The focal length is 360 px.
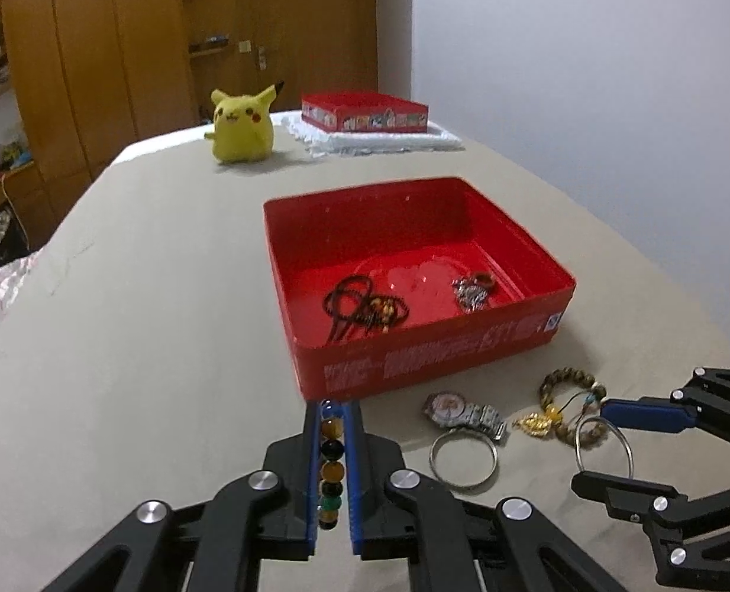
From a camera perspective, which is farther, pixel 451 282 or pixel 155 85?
pixel 155 85

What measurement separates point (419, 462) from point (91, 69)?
230.6cm

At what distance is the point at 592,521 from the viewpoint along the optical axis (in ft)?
0.61

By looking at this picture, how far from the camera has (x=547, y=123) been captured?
45.95 inches

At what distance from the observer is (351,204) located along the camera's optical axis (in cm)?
42.1

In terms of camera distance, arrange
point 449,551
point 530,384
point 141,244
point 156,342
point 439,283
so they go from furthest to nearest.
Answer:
point 141,244, point 439,283, point 156,342, point 530,384, point 449,551

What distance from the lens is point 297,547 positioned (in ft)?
0.21

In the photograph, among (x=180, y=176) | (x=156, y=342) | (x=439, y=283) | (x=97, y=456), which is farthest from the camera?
(x=180, y=176)

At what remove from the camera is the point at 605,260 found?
44.4 cm

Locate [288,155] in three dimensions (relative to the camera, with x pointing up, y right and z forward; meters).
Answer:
(0.295, -0.153, 0.705)

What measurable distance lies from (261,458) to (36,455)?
21.9 cm

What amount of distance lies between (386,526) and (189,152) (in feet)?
3.05

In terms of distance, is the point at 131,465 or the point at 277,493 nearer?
the point at 277,493

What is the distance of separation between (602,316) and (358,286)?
28.3 centimetres

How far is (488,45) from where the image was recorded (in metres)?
1.28

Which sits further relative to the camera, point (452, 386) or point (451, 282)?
point (451, 282)

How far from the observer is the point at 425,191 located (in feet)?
1.44

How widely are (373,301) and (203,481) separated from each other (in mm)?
220

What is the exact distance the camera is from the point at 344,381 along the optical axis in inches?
10.01

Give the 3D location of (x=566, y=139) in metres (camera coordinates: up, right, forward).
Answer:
(0.582, 0.751, 1.102)

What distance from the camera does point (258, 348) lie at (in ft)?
1.01

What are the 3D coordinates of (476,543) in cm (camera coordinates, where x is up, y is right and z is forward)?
(-5.4, 2.6, 6.4)

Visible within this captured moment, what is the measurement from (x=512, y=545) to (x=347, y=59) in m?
2.94
